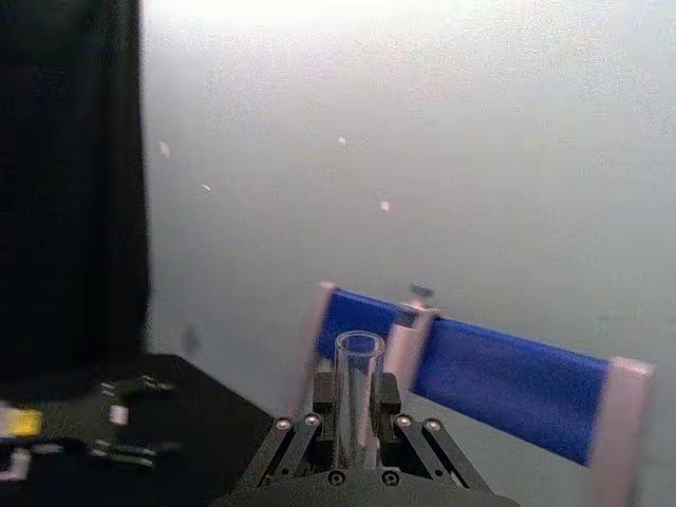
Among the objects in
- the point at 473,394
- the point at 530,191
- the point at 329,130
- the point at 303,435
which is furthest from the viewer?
the point at 329,130

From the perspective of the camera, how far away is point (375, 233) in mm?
535

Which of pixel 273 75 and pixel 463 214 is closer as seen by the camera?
pixel 463 214

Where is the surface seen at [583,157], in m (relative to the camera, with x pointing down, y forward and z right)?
(-0.085, 0.366, 0.220)

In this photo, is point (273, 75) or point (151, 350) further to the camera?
point (151, 350)

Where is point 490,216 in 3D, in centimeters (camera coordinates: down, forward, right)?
(-3.9, 42.9, 16.0)

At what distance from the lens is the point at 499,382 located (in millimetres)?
308

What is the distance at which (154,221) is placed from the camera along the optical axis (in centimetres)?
99.2

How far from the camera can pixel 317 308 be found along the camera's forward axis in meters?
0.440

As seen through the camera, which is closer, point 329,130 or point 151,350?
point 329,130

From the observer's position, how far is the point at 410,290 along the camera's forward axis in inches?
19.84

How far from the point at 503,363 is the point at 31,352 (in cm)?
100.9

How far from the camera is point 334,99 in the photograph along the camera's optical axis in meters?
0.568

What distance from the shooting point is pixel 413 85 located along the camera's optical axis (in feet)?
1.580

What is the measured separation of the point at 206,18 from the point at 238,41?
0.129 m

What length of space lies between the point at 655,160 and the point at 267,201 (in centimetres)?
51.2

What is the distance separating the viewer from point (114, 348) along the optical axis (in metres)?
1.006

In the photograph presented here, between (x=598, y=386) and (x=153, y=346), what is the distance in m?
1.008

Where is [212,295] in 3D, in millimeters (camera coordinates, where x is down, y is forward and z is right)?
(82, 826, -244)

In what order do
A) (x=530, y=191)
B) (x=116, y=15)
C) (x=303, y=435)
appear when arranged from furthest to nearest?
1. (x=116, y=15)
2. (x=530, y=191)
3. (x=303, y=435)

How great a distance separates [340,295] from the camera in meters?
0.433

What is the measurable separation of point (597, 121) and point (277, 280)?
48.3 centimetres

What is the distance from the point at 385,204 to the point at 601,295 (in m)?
0.254
